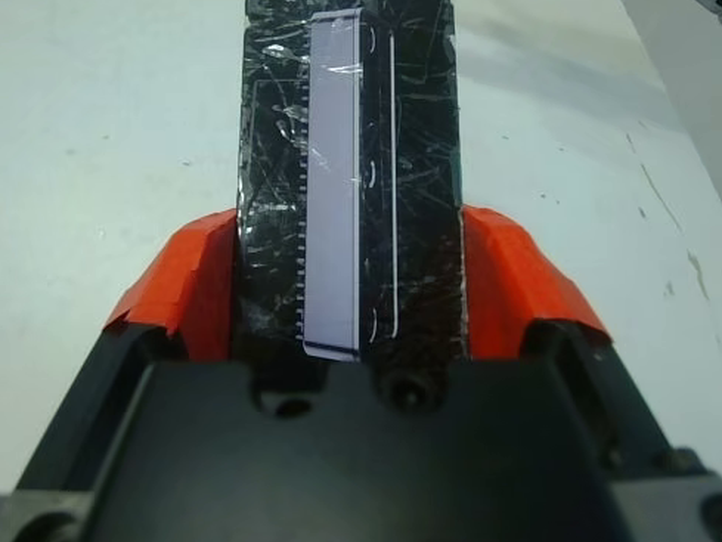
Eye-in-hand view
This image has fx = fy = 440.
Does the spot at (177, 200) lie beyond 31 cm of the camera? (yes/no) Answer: No.
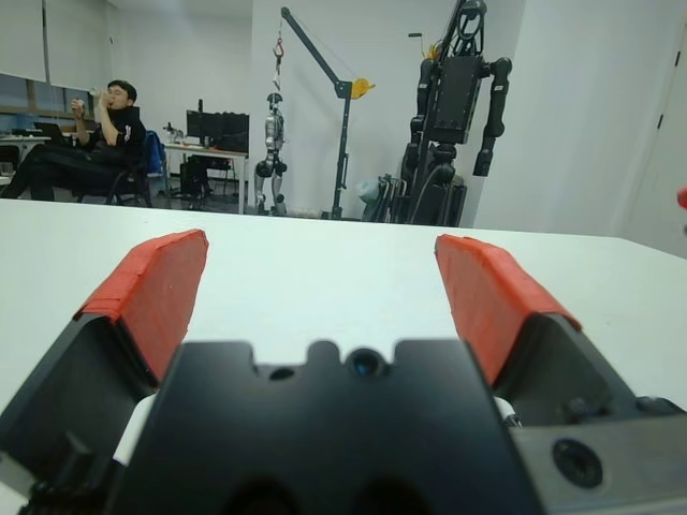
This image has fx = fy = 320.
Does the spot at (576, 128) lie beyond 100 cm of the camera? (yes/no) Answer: Yes.
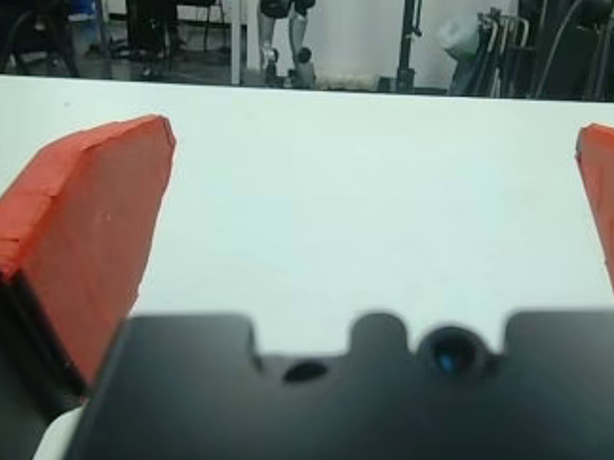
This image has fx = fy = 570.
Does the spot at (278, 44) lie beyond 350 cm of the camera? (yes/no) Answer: No.
